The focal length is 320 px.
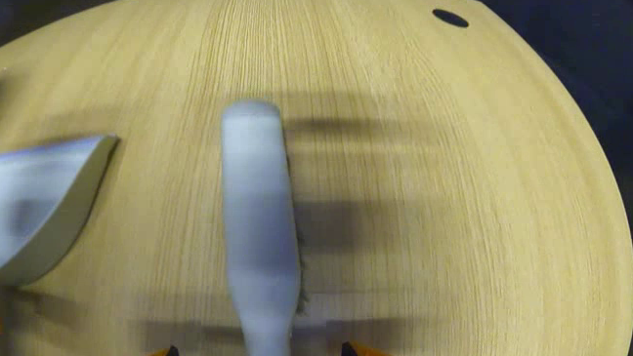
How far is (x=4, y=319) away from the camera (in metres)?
0.126

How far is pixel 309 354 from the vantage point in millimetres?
152

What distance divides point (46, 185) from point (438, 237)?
30.2 cm

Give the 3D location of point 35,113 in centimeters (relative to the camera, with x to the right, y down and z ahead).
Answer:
(-29.0, -9.7, 23.0)

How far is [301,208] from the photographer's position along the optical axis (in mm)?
197

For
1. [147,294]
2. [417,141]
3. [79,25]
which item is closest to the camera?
[147,294]

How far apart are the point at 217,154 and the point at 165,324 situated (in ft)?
0.443

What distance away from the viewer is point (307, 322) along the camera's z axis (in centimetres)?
16.1

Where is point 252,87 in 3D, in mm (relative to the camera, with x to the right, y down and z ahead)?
(-50, -87, 249)

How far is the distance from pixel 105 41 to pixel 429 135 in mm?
380

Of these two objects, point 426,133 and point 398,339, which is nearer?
point 398,339

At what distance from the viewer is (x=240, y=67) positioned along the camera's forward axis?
262 mm

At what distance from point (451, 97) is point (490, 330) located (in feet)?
0.711

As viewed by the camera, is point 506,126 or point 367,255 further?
point 506,126

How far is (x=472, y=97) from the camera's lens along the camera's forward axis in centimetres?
26.8

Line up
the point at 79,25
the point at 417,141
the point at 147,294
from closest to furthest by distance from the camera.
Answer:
the point at 147,294, the point at 417,141, the point at 79,25

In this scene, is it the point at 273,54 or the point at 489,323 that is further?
the point at 273,54

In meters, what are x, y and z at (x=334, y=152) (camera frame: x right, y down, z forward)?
(0.013, -0.020, 0.221)

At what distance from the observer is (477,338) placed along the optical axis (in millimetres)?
163

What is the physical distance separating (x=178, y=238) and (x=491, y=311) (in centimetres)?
21.9

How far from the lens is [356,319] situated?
0.540 feet

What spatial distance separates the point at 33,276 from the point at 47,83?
0.271 metres

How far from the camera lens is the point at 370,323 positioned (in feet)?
0.538
